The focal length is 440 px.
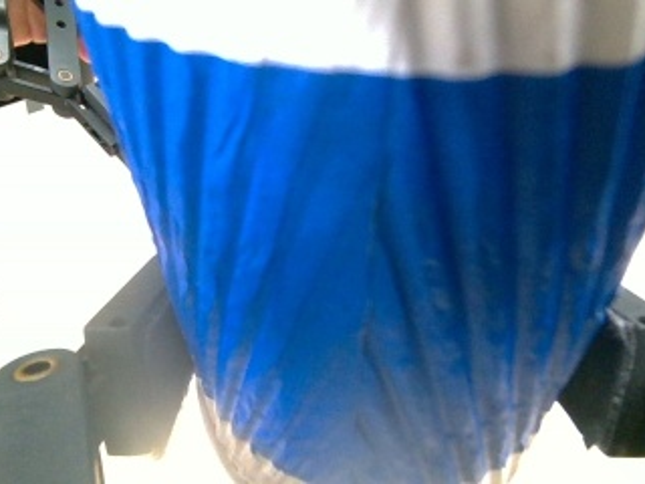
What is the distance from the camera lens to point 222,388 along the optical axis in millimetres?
68

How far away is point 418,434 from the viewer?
0.210 feet

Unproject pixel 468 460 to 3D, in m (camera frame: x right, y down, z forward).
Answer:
(0.023, 0.034, 0.069)

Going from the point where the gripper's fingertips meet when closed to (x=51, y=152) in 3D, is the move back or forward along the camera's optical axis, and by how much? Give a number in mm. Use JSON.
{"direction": "forward", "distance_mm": 344}

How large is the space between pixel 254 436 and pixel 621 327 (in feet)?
0.196

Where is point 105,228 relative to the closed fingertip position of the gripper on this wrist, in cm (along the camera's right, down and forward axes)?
(-20.0, -1.8, 27.4)

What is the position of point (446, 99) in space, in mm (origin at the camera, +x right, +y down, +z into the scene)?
(11, -13, 40)

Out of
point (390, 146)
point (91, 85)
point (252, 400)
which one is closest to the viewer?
point (390, 146)

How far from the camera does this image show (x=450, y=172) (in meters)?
0.045

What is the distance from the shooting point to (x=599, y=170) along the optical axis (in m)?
0.045

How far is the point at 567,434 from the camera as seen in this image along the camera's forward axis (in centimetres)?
26.6

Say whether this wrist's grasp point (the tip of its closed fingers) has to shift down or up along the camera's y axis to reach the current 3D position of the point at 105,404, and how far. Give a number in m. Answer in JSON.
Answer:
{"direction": "down", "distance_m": 0.019}

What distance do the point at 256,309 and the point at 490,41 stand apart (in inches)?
1.57

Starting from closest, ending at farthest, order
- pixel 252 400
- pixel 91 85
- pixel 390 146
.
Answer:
pixel 390 146 < pixel 252 400 < pixel 91 85

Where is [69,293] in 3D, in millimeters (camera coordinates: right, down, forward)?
(-202, 41, 345)

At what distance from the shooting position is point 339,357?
0.189 ft

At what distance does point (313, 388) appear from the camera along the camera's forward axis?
61mm

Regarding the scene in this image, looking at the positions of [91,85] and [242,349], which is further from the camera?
[91,85]

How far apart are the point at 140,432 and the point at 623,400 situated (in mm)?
77

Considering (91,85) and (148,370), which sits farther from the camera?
(91,85)

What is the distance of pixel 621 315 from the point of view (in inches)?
2.73

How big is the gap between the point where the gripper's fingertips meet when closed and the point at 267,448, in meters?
0.053

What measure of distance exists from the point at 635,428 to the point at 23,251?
0.436 m

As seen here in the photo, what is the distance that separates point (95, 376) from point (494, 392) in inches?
2.32

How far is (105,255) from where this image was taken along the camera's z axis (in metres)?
0.367

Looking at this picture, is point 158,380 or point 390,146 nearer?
point 390,146
